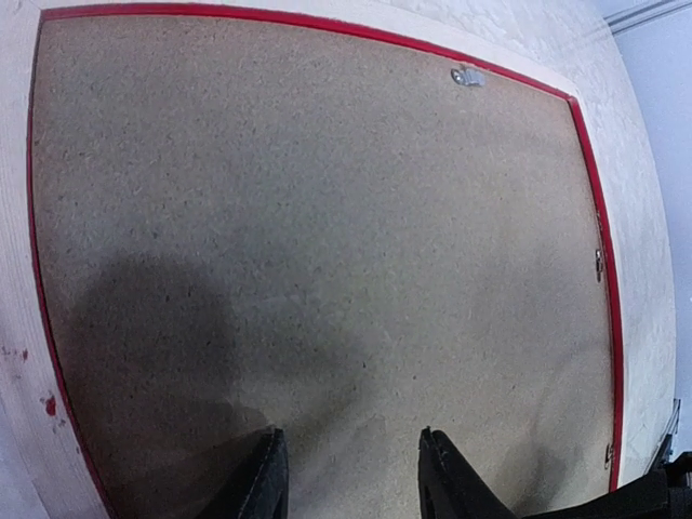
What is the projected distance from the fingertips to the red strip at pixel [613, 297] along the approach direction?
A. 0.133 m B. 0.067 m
A.
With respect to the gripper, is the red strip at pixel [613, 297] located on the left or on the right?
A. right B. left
A.
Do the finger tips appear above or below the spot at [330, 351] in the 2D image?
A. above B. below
B.
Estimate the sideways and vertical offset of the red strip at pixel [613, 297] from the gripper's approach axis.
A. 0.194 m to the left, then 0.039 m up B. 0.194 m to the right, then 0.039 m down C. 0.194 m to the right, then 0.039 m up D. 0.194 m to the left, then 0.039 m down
B.
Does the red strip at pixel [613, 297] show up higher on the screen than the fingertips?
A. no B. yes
B.
